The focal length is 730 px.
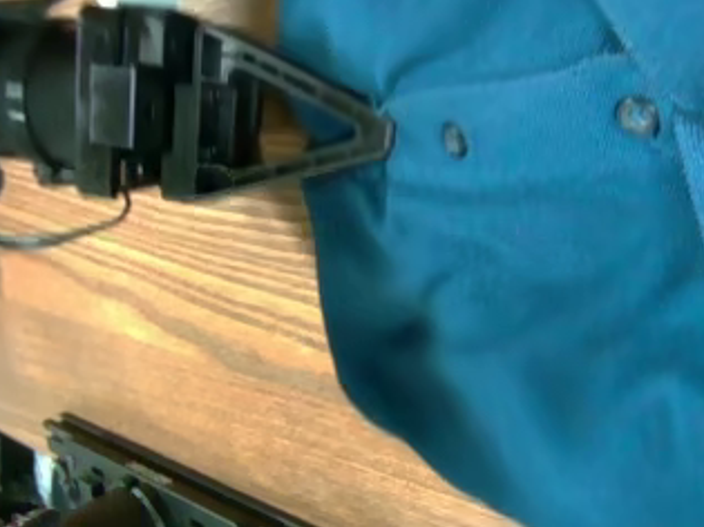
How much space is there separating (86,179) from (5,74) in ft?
0.184

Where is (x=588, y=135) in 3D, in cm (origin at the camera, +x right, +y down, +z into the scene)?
(7.7, -4.2, 22.8)

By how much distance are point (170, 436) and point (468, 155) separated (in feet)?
1.046

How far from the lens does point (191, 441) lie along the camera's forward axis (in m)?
0.475

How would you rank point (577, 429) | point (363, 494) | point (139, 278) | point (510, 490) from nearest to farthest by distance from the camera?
point (577, 429)
point (510, 490)
point (363, 494)
point (139, 278)

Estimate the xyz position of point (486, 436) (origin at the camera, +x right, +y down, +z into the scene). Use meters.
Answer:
(0.055, 0.071, 0.290)

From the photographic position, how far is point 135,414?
20.34 inches

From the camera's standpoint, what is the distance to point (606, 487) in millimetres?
252

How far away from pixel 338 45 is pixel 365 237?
0.078m

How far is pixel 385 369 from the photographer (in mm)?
322

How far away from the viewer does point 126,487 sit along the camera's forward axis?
18.88 inches

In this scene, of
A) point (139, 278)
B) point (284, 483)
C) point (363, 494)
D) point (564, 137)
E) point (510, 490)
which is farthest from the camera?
point (139, 278)

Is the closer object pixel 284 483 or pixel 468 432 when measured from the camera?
pixel 468 432

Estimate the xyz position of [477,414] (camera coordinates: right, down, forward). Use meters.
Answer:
(0.051, 0.061, 0.290)

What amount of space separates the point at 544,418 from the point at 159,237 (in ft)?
0.854

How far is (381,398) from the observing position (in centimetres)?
32.6

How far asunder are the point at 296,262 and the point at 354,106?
0.108 metres

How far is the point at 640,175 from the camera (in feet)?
0.724

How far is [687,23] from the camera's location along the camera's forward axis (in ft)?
0.622

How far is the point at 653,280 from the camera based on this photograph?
229mm

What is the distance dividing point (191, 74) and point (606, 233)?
0.151 metres

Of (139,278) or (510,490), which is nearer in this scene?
(510,490)

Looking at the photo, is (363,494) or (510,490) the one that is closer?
(510,490)
